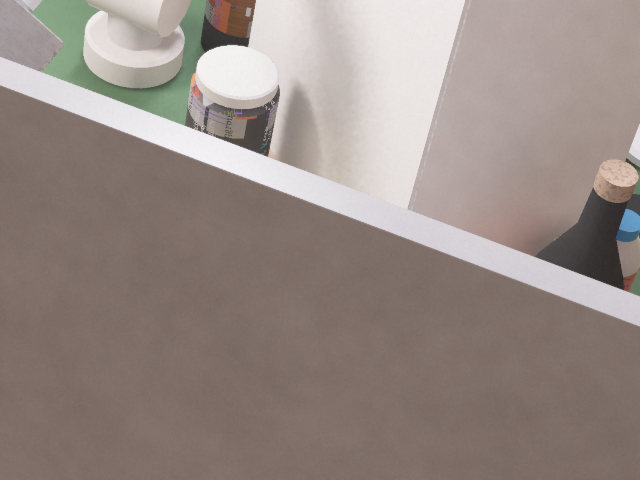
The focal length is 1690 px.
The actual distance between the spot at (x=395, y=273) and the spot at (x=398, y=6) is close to 54 cm.
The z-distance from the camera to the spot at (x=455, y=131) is 134 cm.
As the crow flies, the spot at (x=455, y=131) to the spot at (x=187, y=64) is 49 cm.
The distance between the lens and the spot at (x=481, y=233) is 145 cm.
